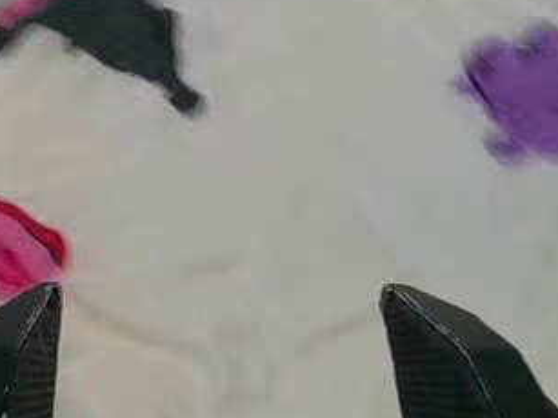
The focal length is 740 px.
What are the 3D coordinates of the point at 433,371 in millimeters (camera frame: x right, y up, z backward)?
(19, -21, -99)

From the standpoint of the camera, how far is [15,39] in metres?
0.406

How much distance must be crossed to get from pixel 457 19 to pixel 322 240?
22.5cm

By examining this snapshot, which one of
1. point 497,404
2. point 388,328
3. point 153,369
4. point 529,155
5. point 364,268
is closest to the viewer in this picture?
point 497,404

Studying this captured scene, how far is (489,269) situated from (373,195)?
6.0cm

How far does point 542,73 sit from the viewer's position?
17.25 inches

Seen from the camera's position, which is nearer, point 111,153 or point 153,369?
point 153,369

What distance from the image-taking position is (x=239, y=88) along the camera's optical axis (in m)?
0.400

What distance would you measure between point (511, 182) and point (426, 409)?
0.924 feet

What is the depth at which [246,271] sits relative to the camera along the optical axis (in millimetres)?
300

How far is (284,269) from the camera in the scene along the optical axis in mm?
304

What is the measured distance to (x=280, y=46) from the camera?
1.429 ft

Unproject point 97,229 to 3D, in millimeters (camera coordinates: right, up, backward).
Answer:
(-76, -9, -302)

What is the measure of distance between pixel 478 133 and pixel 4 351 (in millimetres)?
340

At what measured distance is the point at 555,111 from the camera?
16.20 inches

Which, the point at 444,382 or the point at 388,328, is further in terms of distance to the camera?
the point at 388,328

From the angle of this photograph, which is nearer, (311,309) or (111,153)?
(311,309)

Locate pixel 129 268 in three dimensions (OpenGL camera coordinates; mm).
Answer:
(-59, -24, -289)

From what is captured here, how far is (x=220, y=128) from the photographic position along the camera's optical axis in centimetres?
37.1

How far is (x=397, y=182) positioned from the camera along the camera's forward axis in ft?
1.171

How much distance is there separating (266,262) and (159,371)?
0.072 meters

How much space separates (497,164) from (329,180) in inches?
3.29

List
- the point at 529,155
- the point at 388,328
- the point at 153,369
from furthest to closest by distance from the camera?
1. the point at 529,155
2. the point at 153,369
3. the point at 388,328
